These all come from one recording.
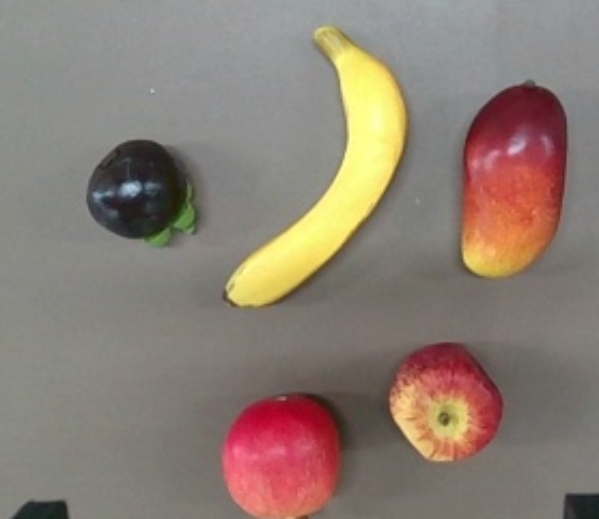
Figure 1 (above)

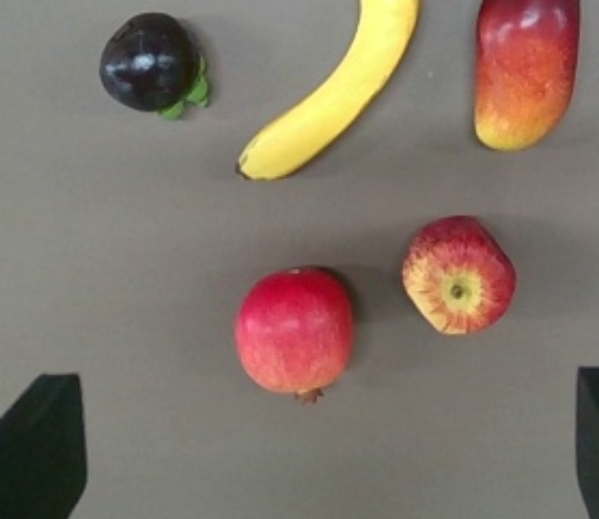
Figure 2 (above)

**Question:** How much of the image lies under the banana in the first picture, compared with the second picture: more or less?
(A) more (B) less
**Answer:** (B)

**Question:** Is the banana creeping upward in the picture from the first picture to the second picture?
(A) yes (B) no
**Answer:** (A)

